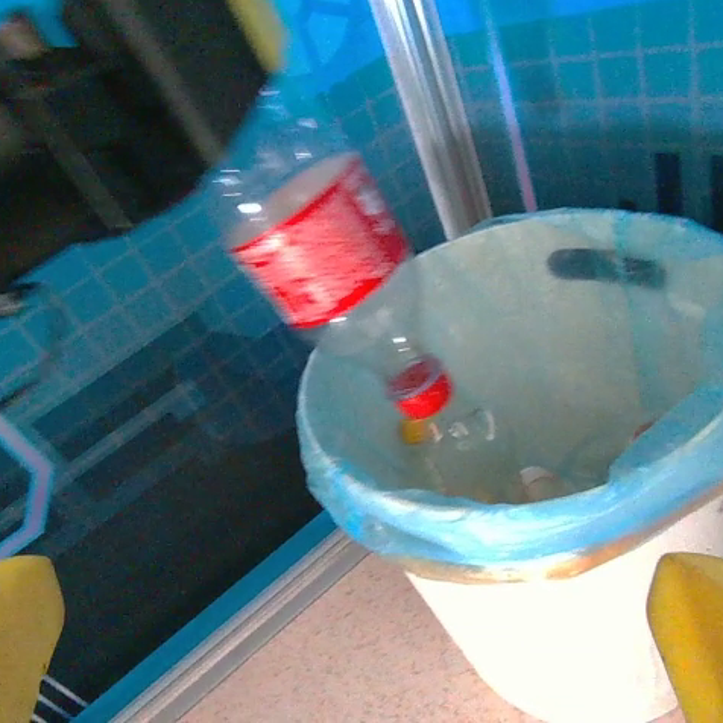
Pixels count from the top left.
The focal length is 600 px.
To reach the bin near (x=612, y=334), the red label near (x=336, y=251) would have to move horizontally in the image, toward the right.
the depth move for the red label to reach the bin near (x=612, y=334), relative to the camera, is farther
